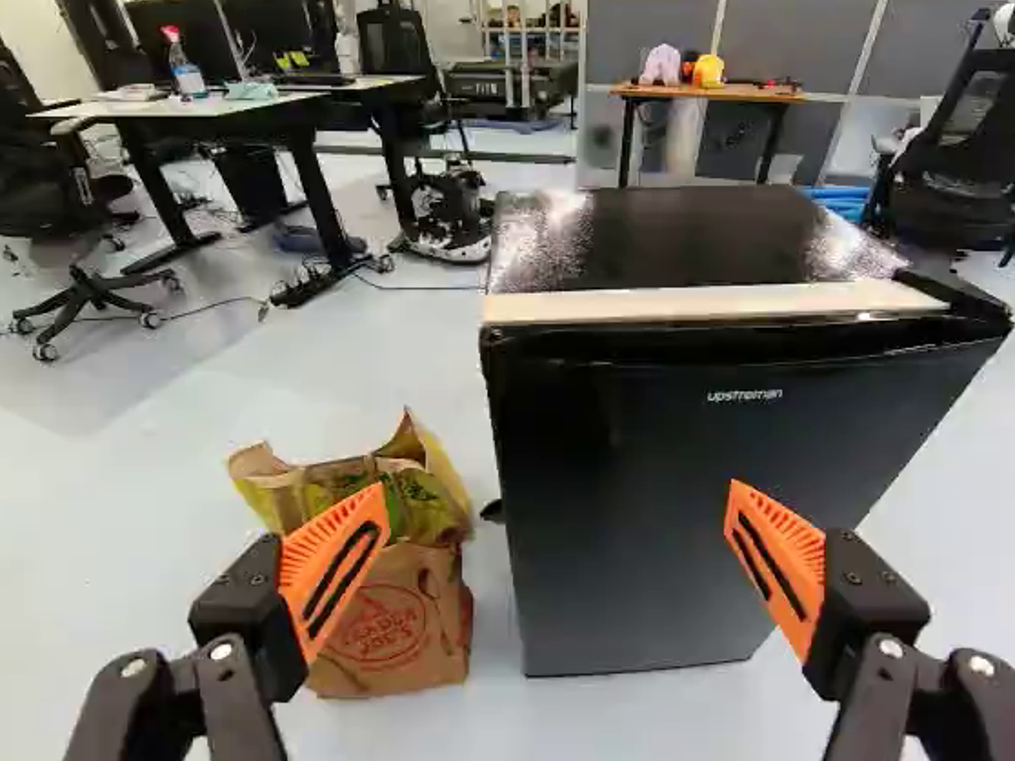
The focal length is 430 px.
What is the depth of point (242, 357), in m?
1.64
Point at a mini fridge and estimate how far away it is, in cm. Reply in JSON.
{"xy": [683, 341], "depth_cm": 35.6}
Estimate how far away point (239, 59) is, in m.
1.57
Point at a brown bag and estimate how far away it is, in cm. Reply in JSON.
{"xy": [399, 638], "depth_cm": 76.4}
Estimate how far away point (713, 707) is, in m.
0.80
